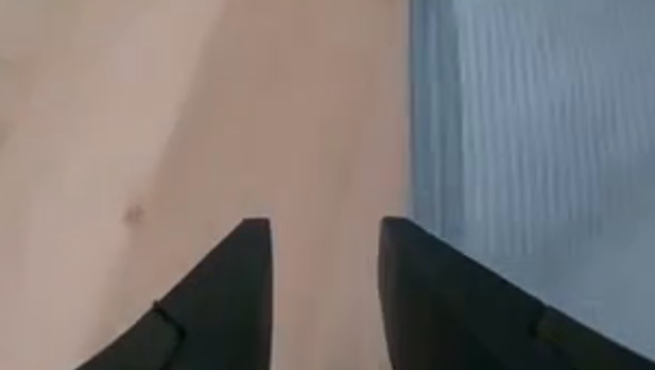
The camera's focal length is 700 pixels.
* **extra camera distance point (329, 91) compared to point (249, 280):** 91 millimetres.
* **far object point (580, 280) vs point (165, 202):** Point (165, 202).
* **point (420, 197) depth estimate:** 156 millimetres.
